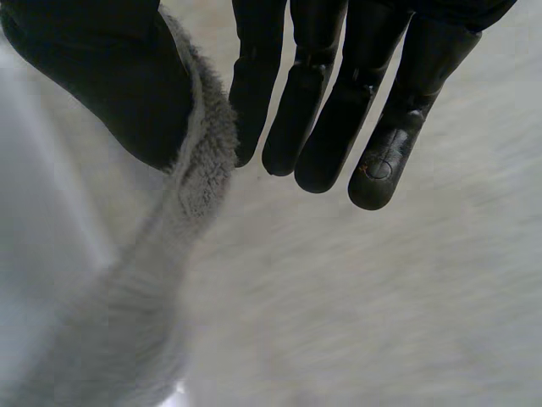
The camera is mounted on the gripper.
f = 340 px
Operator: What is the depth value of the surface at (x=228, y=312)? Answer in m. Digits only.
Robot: 0.541
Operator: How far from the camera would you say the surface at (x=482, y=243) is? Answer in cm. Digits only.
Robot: 49.6
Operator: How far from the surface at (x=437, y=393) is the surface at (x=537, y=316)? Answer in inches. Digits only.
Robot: 7.0
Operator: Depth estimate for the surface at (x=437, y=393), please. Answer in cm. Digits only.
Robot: 46.5
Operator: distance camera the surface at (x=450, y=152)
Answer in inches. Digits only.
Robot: 21.0
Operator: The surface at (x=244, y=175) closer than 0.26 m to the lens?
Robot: Nope.
